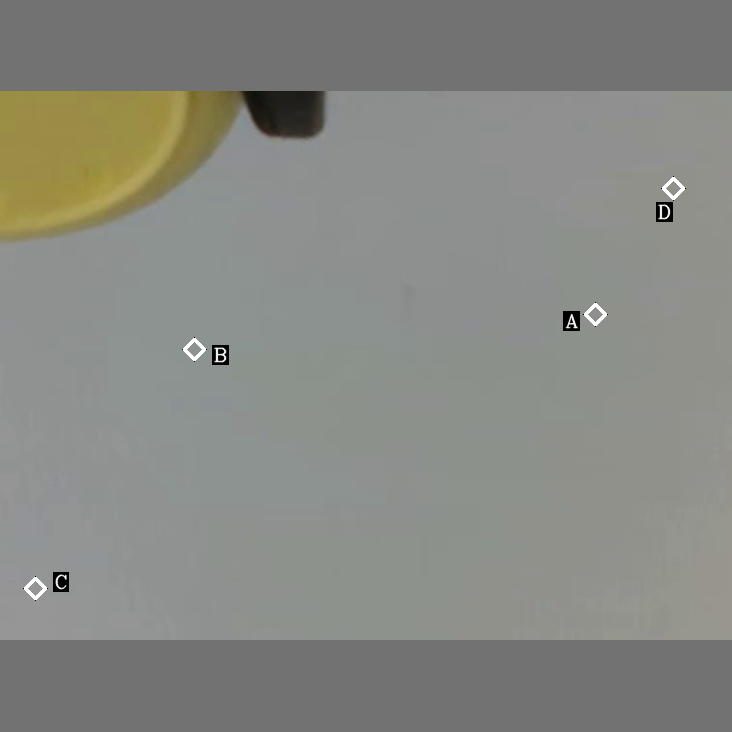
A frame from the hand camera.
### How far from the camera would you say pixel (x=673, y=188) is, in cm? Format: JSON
{"estimate_cm": 61.5}

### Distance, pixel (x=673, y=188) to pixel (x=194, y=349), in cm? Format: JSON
{"estimate_cm": 26.8}

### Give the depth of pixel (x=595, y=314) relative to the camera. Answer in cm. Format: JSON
{"estimate_cm": 61.6}

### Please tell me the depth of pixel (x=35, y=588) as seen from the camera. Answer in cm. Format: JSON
{"estimate_cm": 59.8}

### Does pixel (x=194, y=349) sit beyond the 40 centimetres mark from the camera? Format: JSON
{"estimate": true}

